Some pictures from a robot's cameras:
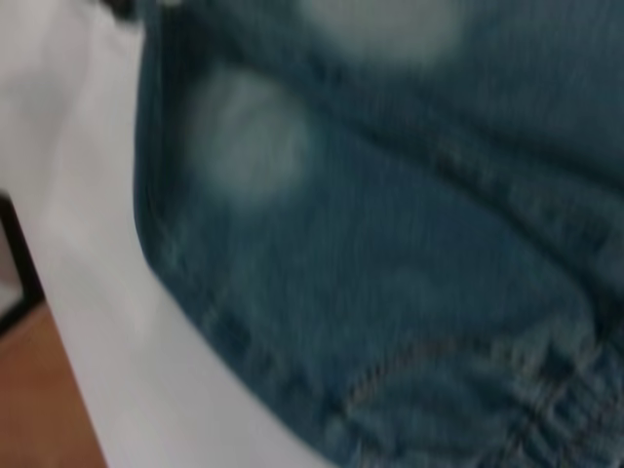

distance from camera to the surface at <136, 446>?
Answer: 0.367 meters.
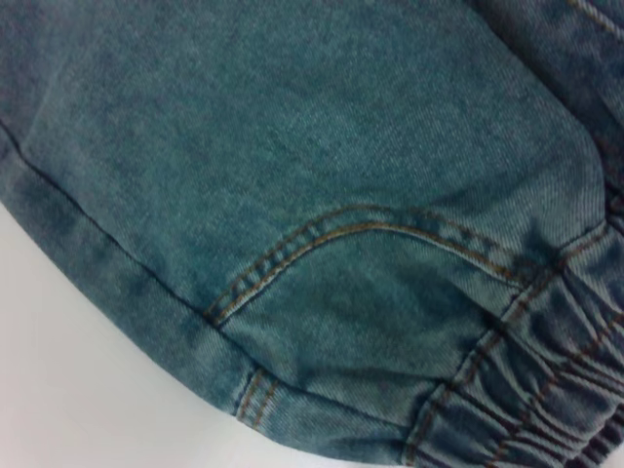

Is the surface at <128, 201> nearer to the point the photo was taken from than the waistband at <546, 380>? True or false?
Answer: False.
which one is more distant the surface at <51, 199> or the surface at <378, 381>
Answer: The surface at <51, 199>.
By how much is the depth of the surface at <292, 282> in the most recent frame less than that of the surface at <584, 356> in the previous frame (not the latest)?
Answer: 0.067 meters.
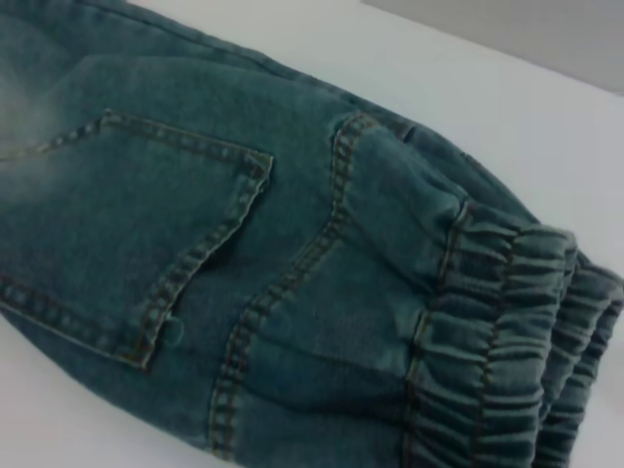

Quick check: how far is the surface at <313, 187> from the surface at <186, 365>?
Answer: 0.094 meters.
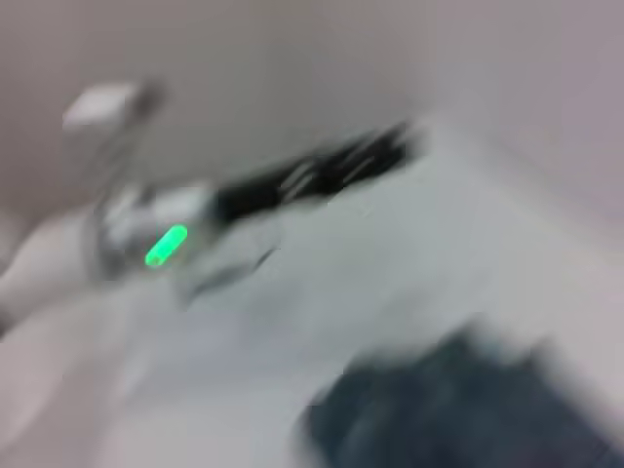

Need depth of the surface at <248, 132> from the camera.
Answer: 1.015 meters.
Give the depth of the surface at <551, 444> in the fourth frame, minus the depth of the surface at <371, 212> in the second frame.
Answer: 0.161 meters.
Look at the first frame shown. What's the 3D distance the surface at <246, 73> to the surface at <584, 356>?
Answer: 0.308 meters.
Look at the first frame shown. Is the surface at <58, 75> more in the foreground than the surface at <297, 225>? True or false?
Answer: False.
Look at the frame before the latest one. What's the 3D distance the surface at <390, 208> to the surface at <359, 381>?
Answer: 0.074 meters.
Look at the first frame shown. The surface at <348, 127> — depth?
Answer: 0.393 meters.
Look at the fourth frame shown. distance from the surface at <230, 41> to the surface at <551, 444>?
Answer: 0.751 meters.
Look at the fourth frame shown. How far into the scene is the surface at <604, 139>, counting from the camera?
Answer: 0.573 meters.
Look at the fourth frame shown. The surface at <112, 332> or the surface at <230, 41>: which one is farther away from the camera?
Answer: The surface at <230, 41>.
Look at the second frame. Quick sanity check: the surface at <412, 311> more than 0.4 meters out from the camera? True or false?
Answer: False.
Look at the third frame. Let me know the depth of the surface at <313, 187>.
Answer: 0.267 meters.
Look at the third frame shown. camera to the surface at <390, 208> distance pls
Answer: 0.252 meters.
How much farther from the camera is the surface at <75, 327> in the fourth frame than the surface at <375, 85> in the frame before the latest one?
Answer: 0.251 meters.
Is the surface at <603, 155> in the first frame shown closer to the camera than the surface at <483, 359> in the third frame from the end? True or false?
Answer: False.
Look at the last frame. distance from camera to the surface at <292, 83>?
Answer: 0.970 meters.
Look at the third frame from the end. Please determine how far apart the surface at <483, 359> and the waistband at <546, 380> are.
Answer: 0.020 meters.
